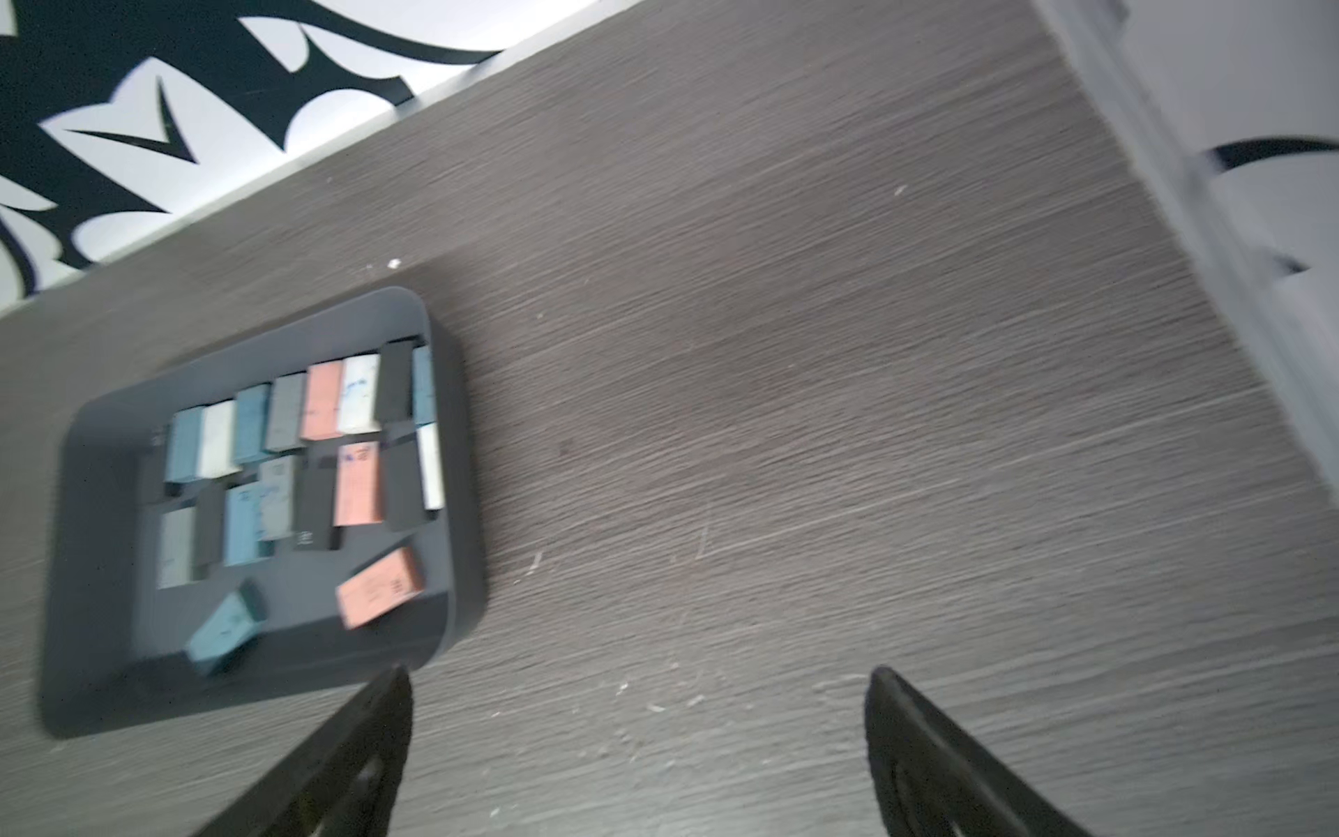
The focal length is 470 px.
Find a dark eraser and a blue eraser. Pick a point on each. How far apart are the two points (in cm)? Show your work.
Dark eraser: pixel (397, 353), depth ≈ 28.8 cm
Blue eraser: pixel (253, 399), depth ≈ 31.0 cm
Difference across the image ≈ 11.1 cm
Depth difference = 31.0 - 28.8 = 2.2 cm
Distance = √(difference across the image² + depth difference²) = √(11.1² + 2.2²) = 11.3 cm
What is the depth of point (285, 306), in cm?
34.4
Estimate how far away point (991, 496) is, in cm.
21.4
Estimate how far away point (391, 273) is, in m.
0.326
